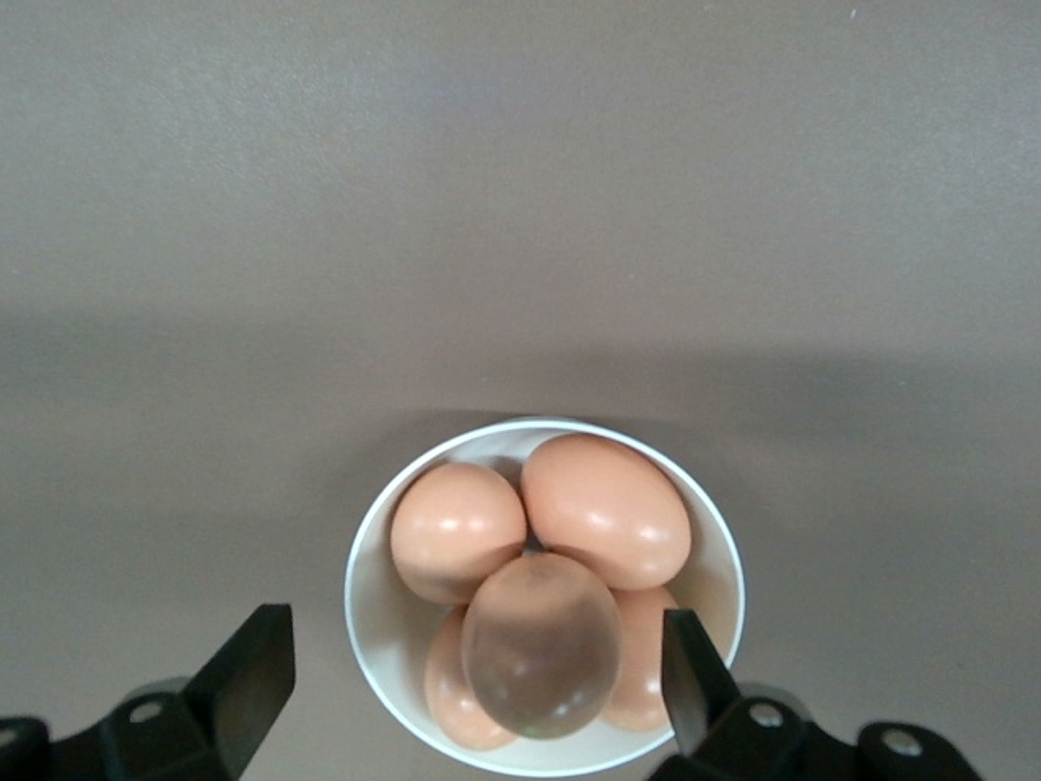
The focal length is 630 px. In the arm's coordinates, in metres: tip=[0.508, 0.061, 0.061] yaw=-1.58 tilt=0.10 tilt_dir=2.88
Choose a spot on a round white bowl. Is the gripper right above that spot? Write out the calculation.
Round white bowl: at (392, 627)
Where the gripper would land: (483, 622)
Error right in the picture ≈ -0.032 m
Error up in the picture ≈ -0.022 m
Picture right, in the arm's axes = (cos(yaw), sin(yaw)) = (cos(-1.58), sin(-1.58)) = (-0.009, -1.000)
Picture up, in the arm's axes = (-sin(yaw), cos(yaw)) = (1.000, -0.009)
Move = error right × picture right + error up × picture up = -0.032 × (-0.009, -1.000) + (-0.022) × (1.000, -0.009) = (-0.022, 0.032) m
Target = tip + move = (0.508, 0.061) + (-0.022, 0.032) = (0.486, 0.093) m
Length of the move = √((-0.022)² + 0.032²) = 0.039 m
Lined up (within 0.02 m)? 0.039 ≥ 0.02, so no
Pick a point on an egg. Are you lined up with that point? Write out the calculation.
Egg: at (605, 508)
Where the gripper would land: (483, 622)
Error right in the picture ≈ 0.034 m
Error up in the picture ≈ 0.022 m
Picture right, in the arm's axes = (cos(yaw), sin(yaw)) = (cos(-1.58), sin(-1.58)) = (-0.009, -1.000)
Picture up, in the arm's axes = (-sin(yaw), cos(yaw)) = (1.000, -0.009)
Move = error right × picture right + error up × picture up = 0.034 × (-0.009, -1.000) + 0.022 × (1.000, -0.009) = (0.022, -0.034) m
Target = tip + move = (0.508, 0.061) + (0.022, -0.034) = (0.530, 0.027) m
Length of the move = √(0.022² + (-0.034)²) = 0.040 m
Lined up (within 0.02 m)? 0.040 ≥ 0.02, so no
